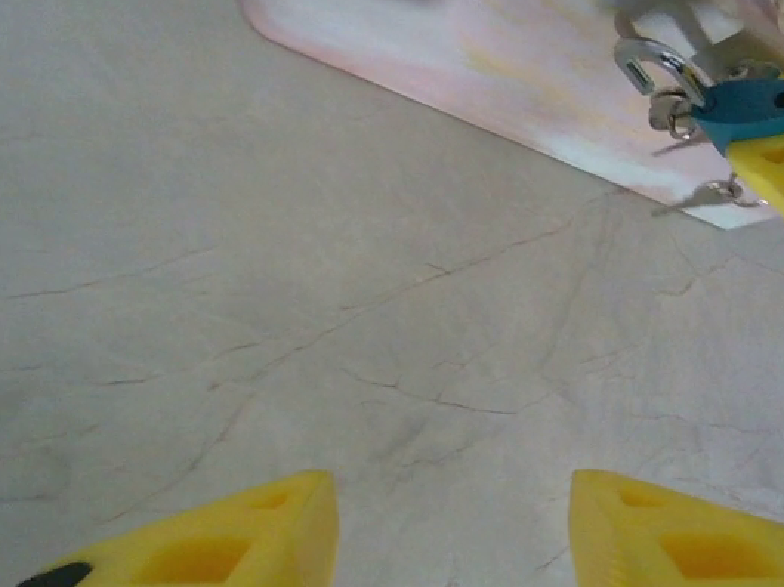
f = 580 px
Query: What lateral offset separates the pink book at (x=472, y=43) from the gripper's fingertips in inches?
Result: Right by 0.2 inches.
Query: Would the gripper still be short of the pink book at (x=472, y=43) after advancing 8.6 inches in the direction it points? Write 1 for yes and 0 for no.
Result: 0
Query: vertical offset, wrist-cam image, gripper line to the pink book at (x=472, y=43)
Give it in inches.
Result: Up by 2.4 inches.
